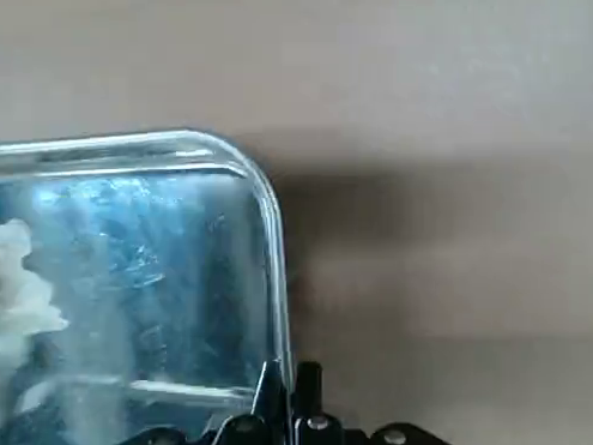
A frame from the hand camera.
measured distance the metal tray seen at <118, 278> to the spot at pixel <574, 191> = 6.2 inches
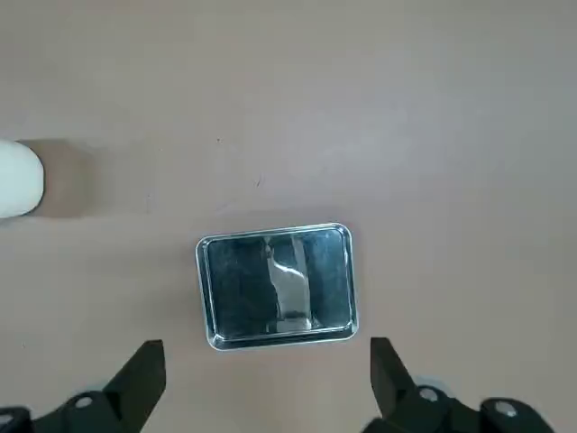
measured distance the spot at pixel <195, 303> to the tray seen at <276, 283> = 5.9 inches
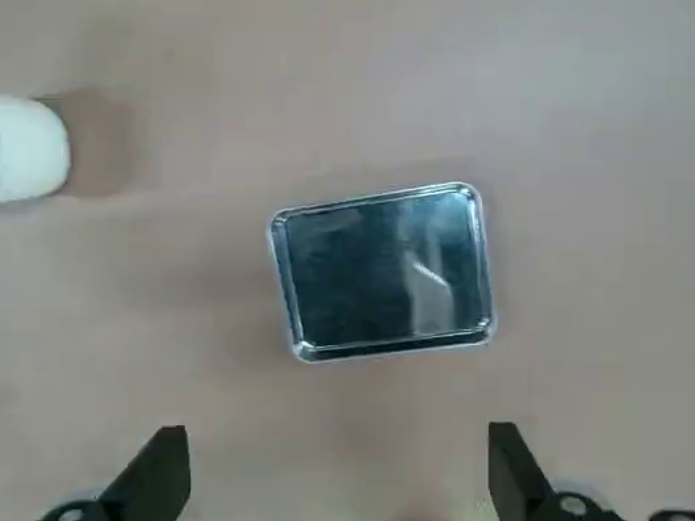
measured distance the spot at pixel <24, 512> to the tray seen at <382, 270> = 27.0 inches
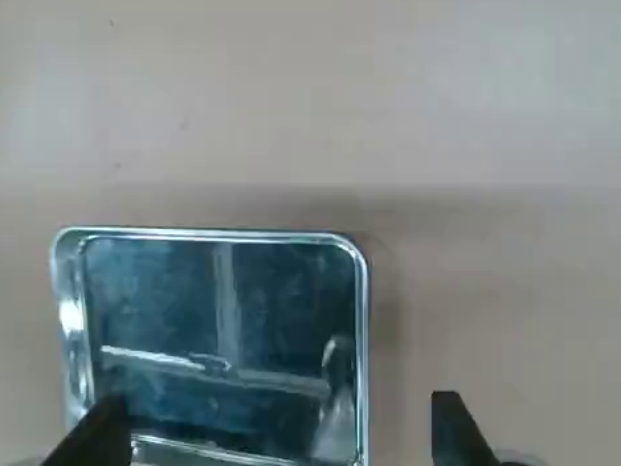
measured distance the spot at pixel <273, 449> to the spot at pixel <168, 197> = 8.7 inches
